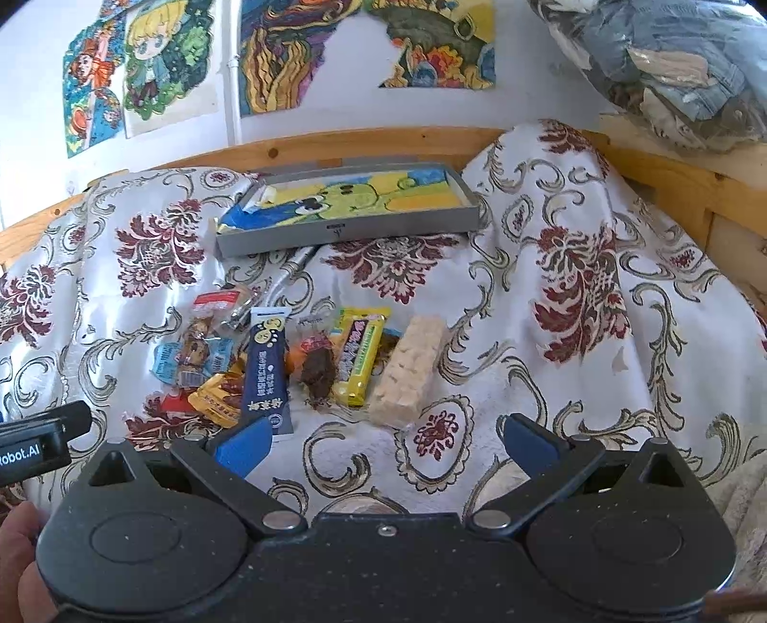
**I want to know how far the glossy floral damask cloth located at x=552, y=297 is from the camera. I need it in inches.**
Roughly 12.5 in.

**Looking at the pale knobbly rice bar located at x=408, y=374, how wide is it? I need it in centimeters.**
Roughly 4.1 cm.

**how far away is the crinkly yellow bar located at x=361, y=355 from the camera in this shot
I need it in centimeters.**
Roughly 31.3 cm.

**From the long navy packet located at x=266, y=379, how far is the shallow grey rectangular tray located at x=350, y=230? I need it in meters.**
Roughly 0.229 m.

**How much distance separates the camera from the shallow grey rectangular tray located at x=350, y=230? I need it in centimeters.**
Roughly 43.8 cm.

